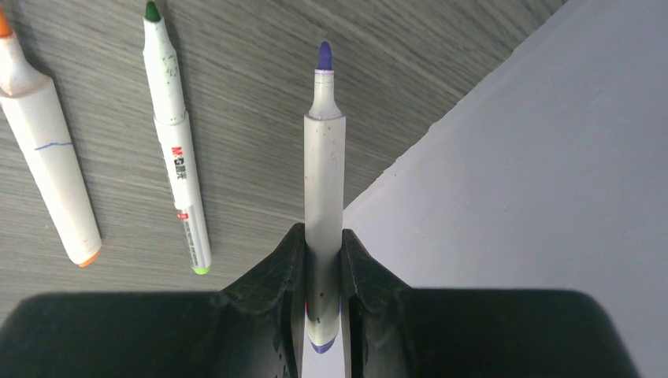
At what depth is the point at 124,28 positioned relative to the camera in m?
0.086

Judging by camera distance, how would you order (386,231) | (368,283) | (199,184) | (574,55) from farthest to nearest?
1. (386,231)
2. (199,184)
3. (574,55)
4. (368,283)

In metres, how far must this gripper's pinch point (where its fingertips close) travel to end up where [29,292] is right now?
0.166

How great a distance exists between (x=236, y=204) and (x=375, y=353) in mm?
110

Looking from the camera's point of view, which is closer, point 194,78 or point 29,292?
point 194,78

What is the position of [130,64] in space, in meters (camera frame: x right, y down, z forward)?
(-0.055, -0.035, 0.093)

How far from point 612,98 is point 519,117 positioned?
2.7 centimetres

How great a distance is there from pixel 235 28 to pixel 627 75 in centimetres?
11.6

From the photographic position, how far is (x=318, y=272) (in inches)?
4.50

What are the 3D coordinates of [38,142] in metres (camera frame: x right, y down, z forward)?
(-0.083, -0.014, 0.096)

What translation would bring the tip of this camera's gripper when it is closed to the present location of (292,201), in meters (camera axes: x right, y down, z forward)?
(-0.014, -0.014, 0.006)

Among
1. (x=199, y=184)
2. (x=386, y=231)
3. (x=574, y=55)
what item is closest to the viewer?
(x=574, y=55)

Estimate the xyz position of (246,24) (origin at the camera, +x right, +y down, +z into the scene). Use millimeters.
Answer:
(-22, -45, 90)

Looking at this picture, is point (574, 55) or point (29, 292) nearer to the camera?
point (574, 55)

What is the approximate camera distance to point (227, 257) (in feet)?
0.613

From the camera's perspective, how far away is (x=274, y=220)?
6.52 inches

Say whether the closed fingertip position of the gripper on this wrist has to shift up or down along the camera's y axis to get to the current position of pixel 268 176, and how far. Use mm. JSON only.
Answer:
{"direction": "up", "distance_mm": 25}

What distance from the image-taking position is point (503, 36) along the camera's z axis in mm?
106

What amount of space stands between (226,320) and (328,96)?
2.67 inches

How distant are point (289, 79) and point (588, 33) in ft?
0.320

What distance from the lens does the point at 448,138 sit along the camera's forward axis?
0.465ft

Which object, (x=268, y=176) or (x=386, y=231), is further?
(x=386, y=231)

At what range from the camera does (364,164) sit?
14.4cm

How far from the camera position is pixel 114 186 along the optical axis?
129 mm

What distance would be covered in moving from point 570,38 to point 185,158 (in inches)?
5.23

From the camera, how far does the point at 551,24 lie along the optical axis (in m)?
0.106

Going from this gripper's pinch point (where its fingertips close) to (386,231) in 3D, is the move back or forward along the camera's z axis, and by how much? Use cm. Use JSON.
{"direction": "forward", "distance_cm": 2.0}
